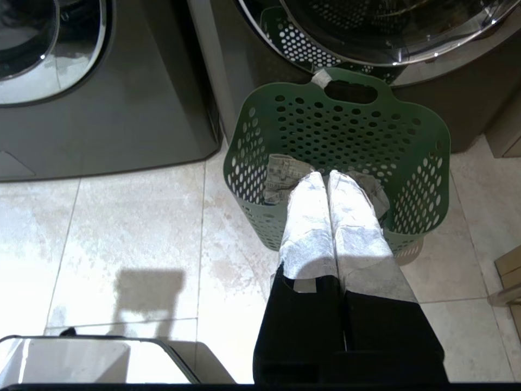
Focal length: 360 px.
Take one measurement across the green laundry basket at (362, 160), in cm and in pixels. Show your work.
Actual span ≈ 39.4 cm
Endpoints: (226, 156), (448, 164)
Span in pixels = √((448 - 226)² + (164 - 156)²) = 222 px
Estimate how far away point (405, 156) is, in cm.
77.3
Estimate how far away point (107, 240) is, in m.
0.862
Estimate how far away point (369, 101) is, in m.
0.688
